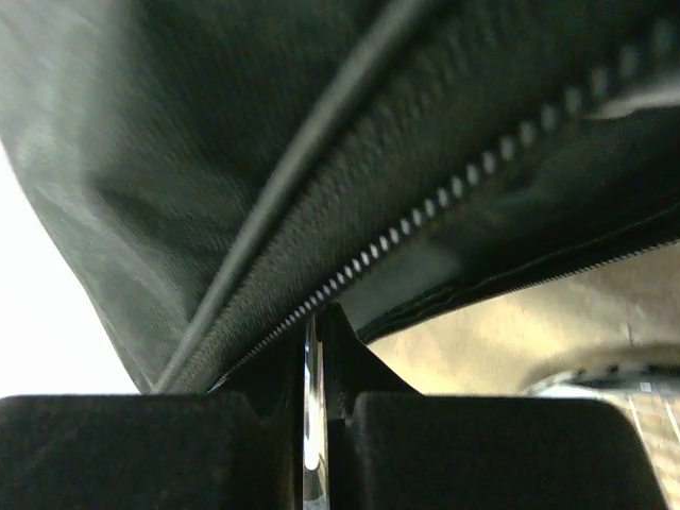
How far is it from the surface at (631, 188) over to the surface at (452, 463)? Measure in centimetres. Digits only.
10.7
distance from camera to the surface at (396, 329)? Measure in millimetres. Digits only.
212
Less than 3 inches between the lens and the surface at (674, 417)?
no
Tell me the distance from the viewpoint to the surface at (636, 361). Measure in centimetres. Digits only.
11.9
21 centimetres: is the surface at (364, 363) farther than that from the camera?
no
